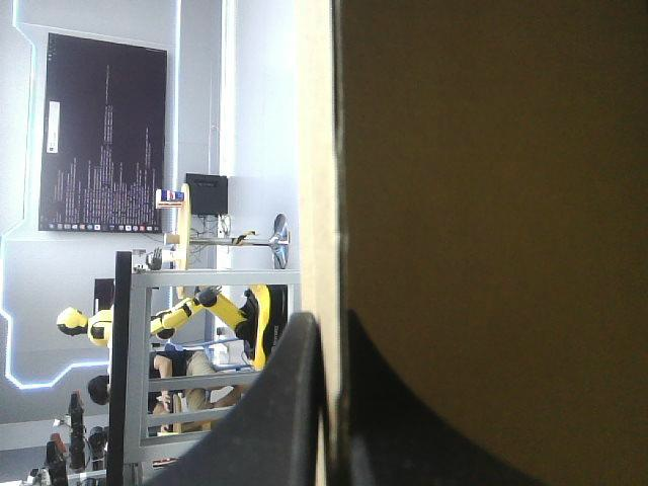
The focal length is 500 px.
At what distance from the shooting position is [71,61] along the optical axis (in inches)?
246.35

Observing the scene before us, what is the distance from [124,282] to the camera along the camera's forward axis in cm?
183.0

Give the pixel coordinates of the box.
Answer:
[487,204]

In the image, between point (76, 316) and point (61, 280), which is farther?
point (61, 280)

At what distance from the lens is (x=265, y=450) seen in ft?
0.22

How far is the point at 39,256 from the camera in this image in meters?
5.74

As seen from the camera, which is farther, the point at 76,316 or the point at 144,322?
the point at 76,316

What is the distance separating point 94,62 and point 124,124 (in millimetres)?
856

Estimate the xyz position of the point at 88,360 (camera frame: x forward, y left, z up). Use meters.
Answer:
(5.683, 2.599, -1.610)

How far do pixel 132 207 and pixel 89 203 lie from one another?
0.47m

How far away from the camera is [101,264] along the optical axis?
5975 millimetres

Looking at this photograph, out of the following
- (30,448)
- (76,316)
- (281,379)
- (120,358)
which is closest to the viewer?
(281,379)

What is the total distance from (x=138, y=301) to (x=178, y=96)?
16.903ft

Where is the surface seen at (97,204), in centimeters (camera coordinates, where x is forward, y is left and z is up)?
(608.8, 268.2, 17.0)

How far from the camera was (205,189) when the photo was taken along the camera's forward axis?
6143 millimetres

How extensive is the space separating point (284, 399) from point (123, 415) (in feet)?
6.22

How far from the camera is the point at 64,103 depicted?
6.13 metres

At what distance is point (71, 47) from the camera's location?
247.69 inches
